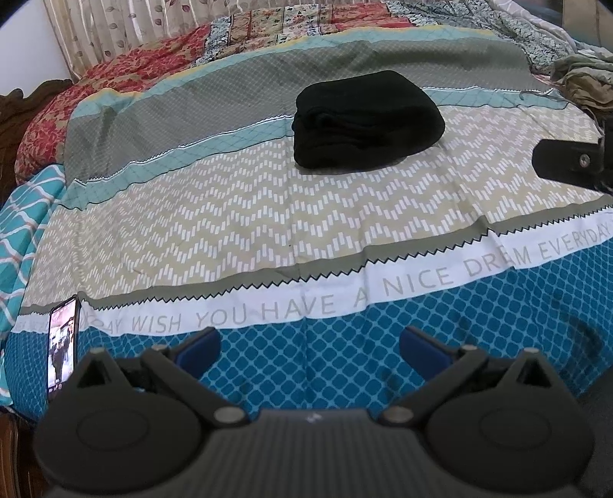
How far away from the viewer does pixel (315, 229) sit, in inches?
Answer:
Pixel (315, 229) has a depth from the camera of 12.2 inches.
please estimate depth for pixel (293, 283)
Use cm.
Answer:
Pixel (293, 283) is at a depth of 27.2 centimeters.
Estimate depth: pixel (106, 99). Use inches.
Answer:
The distance from the camera to pixel (106, 99) is 22.7 inches.
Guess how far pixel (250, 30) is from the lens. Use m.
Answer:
The depth of pixel (250, 30) is 0.743 meters.
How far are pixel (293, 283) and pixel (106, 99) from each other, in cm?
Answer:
From pixel (293, 283) to pixel (106, 99) it is 84.9 centimeters.
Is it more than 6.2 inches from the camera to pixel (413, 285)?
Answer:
yes
